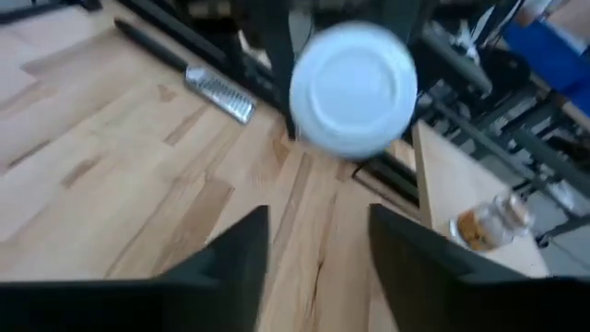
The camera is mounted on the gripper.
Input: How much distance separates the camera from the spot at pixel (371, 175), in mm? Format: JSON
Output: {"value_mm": 553}
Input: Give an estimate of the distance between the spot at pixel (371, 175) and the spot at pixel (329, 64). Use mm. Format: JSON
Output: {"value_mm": 471}
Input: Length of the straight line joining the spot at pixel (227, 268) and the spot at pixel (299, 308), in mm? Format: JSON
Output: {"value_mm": 297}
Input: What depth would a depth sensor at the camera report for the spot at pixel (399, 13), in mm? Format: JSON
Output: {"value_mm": 148}
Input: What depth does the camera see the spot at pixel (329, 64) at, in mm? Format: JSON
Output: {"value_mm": 103}
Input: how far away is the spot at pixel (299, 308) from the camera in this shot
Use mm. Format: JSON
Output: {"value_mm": 326}
